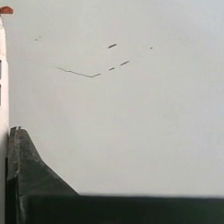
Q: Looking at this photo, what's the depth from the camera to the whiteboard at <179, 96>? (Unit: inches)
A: 9.8 in.
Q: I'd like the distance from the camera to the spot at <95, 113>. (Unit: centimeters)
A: 24.3 cm.
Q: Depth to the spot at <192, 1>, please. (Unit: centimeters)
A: 21.1 cm.
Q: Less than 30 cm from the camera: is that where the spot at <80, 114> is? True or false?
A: True.
